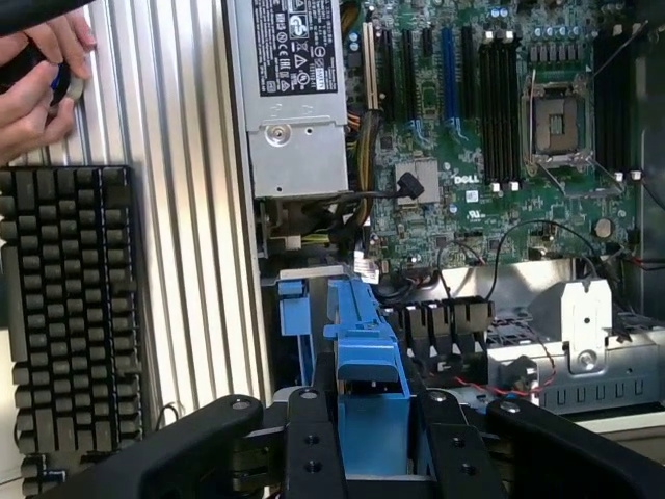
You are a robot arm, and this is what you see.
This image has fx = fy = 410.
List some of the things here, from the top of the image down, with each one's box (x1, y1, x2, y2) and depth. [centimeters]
- green computer motherboard: [364, 0, 639, 272]; 42.3 cm
- silver power supply: [237, 0, 348, 198]; 26.5 cm
- black ram slot: [461, 26, 477, 119]; 40.7 cm
- black ram slot: [421, 27, 433, 57]; 40.2 cm
- black ram slot: [402, 30, 418, 122]; 40.5 cm
- black ram slot: [381, 30, 397, 123]; 41.0 cm
- black ram slot: [594, 32, 633, 173]; 43.0 cm
- black ram slot: [480, 41, 522, 183]; 42.1 cm
- cpu socket: [523, 74, 623, 198]; 43.1 cm
- silver metal bracket: [534, 156, 626, 199]; 42.5 cm
- black keyboard: [0, 167, 142, 496]; 39.4 cm
- black cable connector: [397, 173, 425, 200]; 36.1 cm
- silver metal bracket: [529, 280, 612, 374]; 36.8 cm

